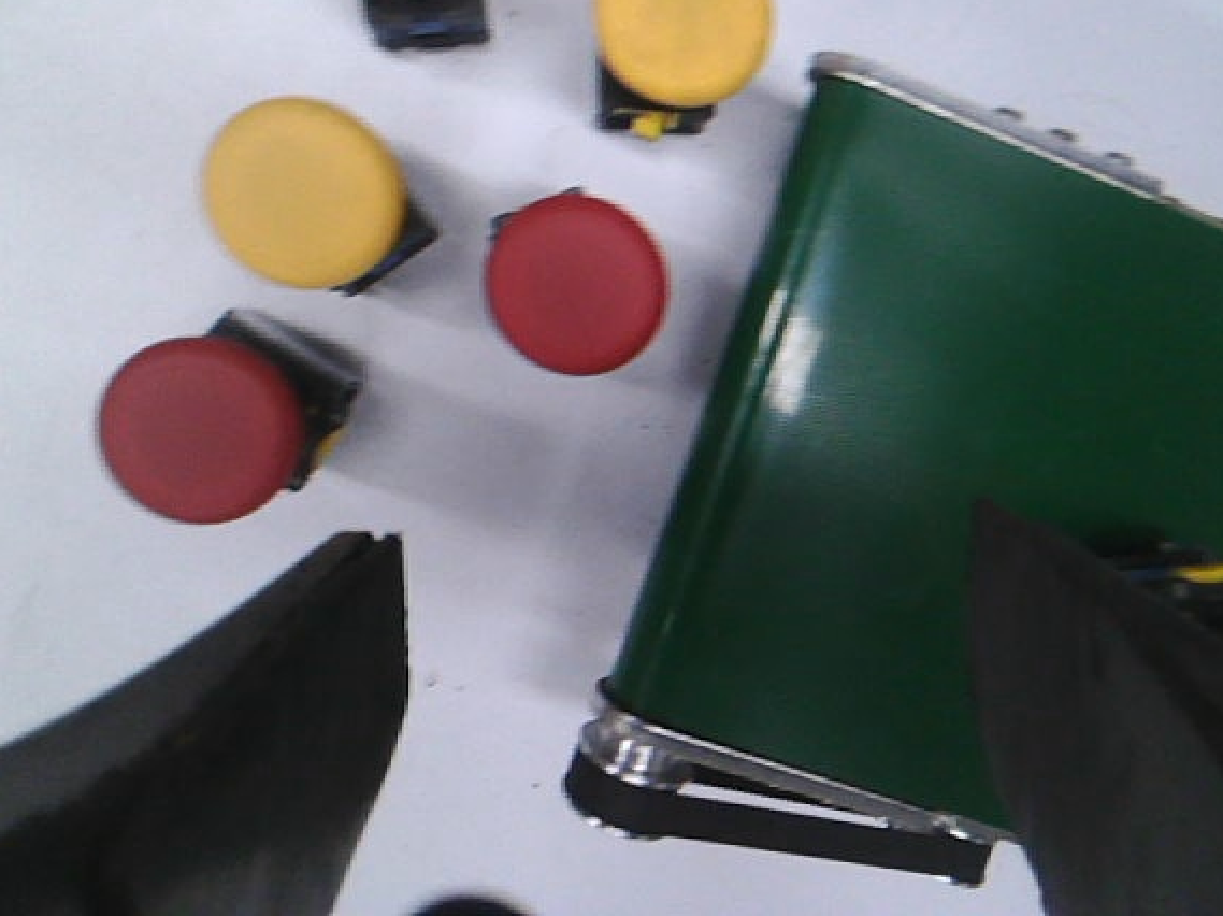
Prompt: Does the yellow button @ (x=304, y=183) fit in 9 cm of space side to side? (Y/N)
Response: Y

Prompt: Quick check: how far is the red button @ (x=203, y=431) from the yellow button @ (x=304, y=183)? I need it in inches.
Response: 2.1 in

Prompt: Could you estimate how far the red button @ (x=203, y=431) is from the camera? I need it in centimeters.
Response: 21.0 cm from the camera.

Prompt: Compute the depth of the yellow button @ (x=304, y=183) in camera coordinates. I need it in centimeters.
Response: It's 20.9 cm away.

